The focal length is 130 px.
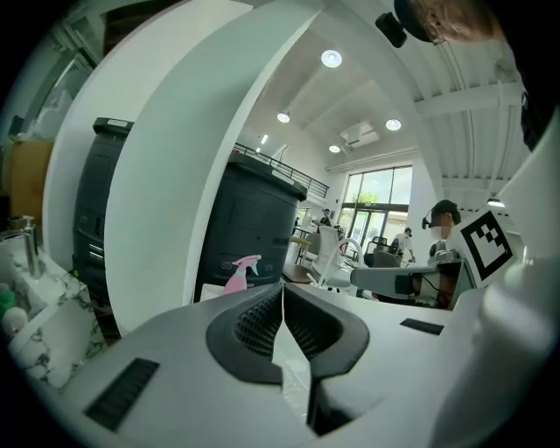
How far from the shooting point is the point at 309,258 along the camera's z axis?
1.773 metres

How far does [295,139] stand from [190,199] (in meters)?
6.684

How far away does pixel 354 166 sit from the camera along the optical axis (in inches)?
221.53

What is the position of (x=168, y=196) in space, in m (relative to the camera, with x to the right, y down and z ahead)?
(-0.209, -0.048, 0.200)

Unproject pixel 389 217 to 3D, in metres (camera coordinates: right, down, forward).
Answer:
(4.224, -0.191, 4.268)

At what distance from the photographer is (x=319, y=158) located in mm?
6328

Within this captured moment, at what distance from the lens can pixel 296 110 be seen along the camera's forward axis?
170.28 inches

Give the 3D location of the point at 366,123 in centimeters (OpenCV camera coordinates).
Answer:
(306.1, -354.1, 358.5)

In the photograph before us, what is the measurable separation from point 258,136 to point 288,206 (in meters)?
6.120

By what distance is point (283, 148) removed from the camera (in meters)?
5.717

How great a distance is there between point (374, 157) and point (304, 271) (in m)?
5.746

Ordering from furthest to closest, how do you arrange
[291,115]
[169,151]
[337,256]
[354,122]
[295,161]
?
[295,161] > [291,115] > [354,122] > [337,256] > [169,151]

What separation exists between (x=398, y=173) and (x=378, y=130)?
1842 millimetres

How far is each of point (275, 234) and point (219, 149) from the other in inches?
20.39

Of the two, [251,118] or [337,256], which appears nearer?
[337,256]

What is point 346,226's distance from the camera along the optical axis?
5774 mm

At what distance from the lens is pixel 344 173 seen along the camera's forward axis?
6.205m

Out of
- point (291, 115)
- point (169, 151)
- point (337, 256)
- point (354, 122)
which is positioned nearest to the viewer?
point (169, 151)

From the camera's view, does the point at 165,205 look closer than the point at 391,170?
Yes

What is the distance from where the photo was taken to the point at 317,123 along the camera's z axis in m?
4.712

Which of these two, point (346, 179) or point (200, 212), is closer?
point (200, 212)

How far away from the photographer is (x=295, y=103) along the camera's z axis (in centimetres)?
397.5

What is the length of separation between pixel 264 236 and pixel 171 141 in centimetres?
53.3
